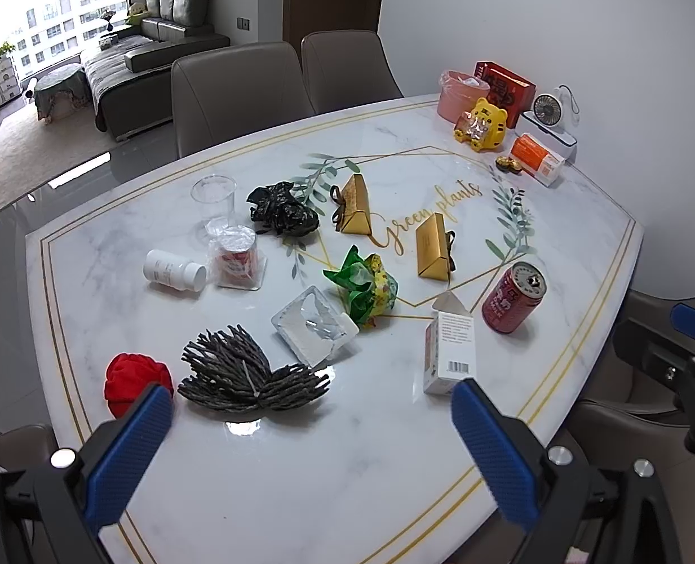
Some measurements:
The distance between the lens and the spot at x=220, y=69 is 79.2 centimeters.
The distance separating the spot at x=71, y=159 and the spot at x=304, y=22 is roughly 191.9 centimeters.
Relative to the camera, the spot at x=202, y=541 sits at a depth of 25.8 centimeters.
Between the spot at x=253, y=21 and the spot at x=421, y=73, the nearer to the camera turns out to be the spot at x=421, y=73.
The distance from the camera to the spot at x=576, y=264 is 59.2 centimeters.
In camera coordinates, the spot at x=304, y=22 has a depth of 191.0 centimeters.
